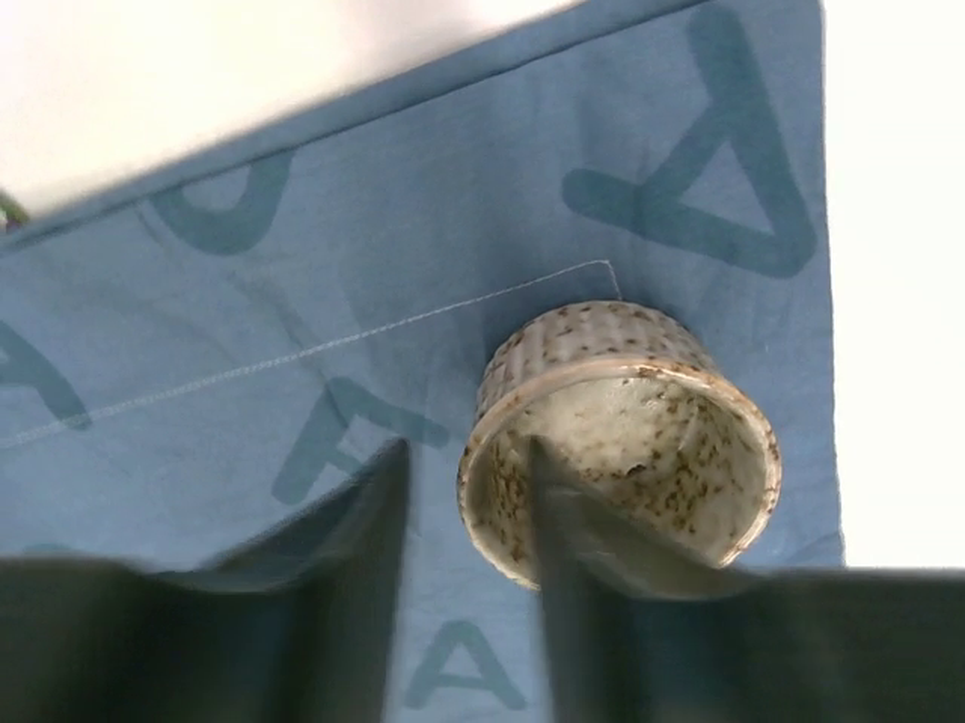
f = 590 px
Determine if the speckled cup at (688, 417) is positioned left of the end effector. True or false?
false
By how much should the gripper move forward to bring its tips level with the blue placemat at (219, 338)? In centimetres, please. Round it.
3 centimetres
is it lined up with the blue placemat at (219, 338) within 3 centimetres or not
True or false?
false
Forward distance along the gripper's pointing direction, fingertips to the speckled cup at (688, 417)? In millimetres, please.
13 millimetres
